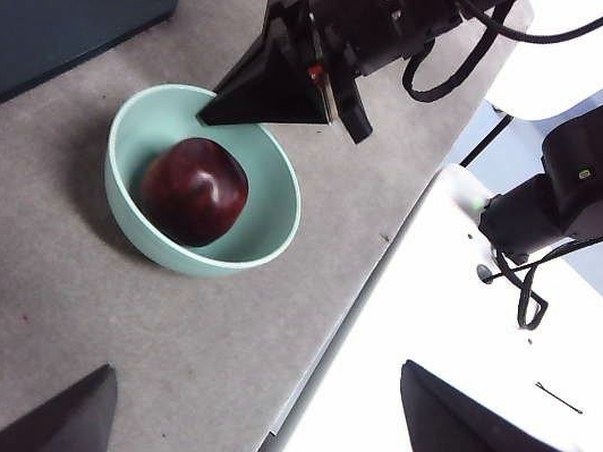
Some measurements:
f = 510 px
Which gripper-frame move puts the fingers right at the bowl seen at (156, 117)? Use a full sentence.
To touch the bowl seen at (156, 117), the robot must shift its gripper 2.6 in to the left, 1.5 in up and 8.8 in forward.
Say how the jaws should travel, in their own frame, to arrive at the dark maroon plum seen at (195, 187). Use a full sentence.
Measured from the fingertips in the gripper frame, the dark maroon plum seen at (195, 187) lies 1.5 in to the left, 0.2 in up and 7.0 in forward.
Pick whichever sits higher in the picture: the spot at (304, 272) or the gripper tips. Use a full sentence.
The spot at (304, 272) is higher in the picture.
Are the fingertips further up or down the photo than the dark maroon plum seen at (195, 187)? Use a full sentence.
The fingertips are further down in the photo.
